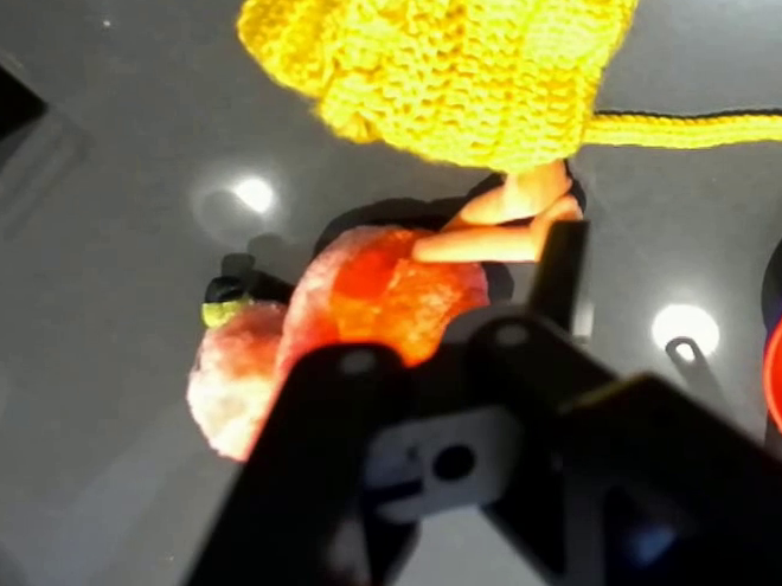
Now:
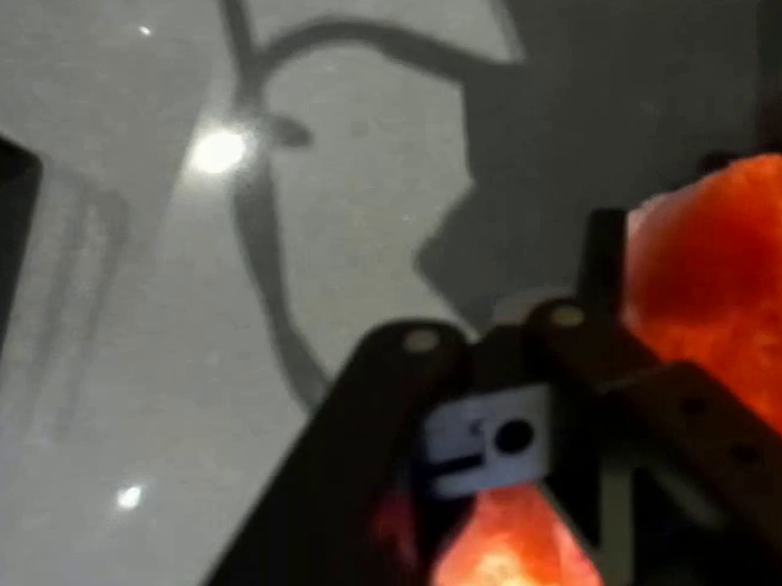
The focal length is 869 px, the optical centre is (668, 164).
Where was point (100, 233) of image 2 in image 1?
[70, 148]
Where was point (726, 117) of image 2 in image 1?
[410, 198]
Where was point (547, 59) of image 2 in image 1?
[334, 149]
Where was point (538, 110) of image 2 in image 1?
[324, 167]
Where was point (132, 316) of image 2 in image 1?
[75, 191]
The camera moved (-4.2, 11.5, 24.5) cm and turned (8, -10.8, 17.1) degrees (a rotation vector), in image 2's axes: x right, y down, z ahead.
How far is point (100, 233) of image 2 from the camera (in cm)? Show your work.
Same point in image 1: (70, 148)
Lens distortion: small
Without the rotation = (70, 148) rotated by (-8, 10.8, -17.1) degrees = (312, 404)
Parallax in x = 312 - 100 = 212 px
Pixels from centre = 312 - 668 = -356 px
Depth = (focal length * move right - pixels from centre * move ahead) / parallax = (869 * (-4.2) - (-356) * 24.5) / 212 = (-3649.8 - (-8722)) / 212 = 5072.2 / 212 = 23.9 cm
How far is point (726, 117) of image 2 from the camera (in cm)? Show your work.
Same point in image 1: (410, 198)
Lens distortion: small
Without the rotation = (410, 198) rotated by (-8, 10.8, -17.1) degrees = (614, 366)
Parallax in y = 366 - 117 = 249 px
Pixels from centre = 366 - 164 = 202 px
Depth = (focal length * move down - pixels from centre * move ahead) / parallax = (869 * 11.5 - 202 * 24.5) / 249 = (9993.5 - 4949) / 249 = 5044.5 / 249 = 20.3 cm
